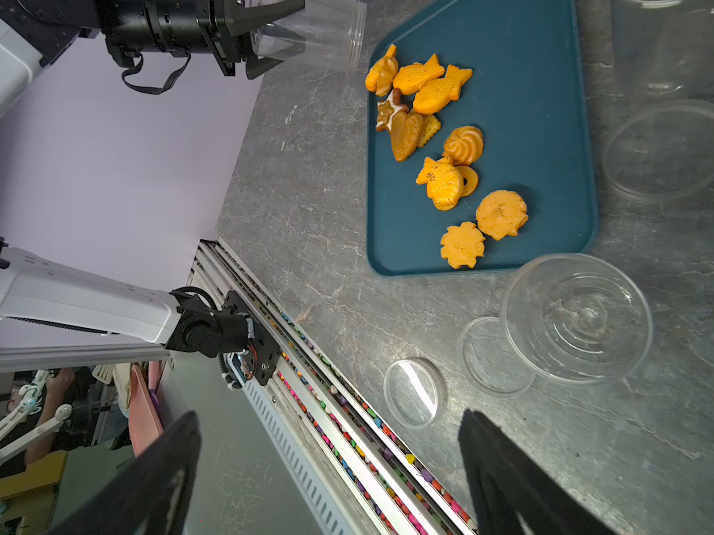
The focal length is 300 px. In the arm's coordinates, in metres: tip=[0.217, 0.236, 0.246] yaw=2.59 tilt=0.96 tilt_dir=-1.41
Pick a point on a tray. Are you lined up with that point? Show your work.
Tray: pixel (522, 99)
Where the gripper would land if lowered straight down: (513, 367)
Offset right in the picture ≈ 0.032 m
Offset up in the picture ≈ 0.232 m
Picture right, in the arm's axes = (cos(yaw), sin(yaw)) = (cos(2.59), sin(2.59)) = (-0.852, 0.524)
Picture up, in the arm's axes = (-sin(yaw), cos(yaw)) = (-0.524, -0.852)
Move = offset right · picture right + offset up · picture up = 0.032 · (-0.852, 0.524) + 0.232 · (-0.524, -0.852) = (-0.149, -0.181) m
Target = tip + move = (0.217, 0.236) + (-0.149, -0.181) = (0.068, 0.055) m
Length of the move = √((-0.149)² + (-0.181)²) = 0.234 m
Lined up (within 0.02 m)? 0.234 ≥ 0.02, so no
